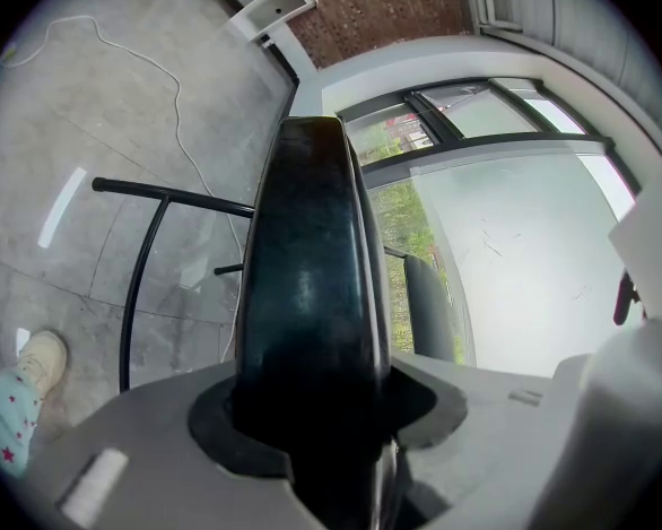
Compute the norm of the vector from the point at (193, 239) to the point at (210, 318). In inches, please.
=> It comes to 10.4in.
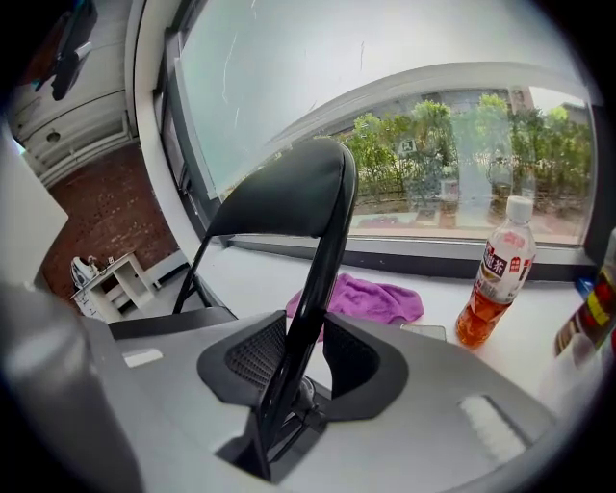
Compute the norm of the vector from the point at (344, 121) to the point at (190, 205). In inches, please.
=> It comes to 72.5in.
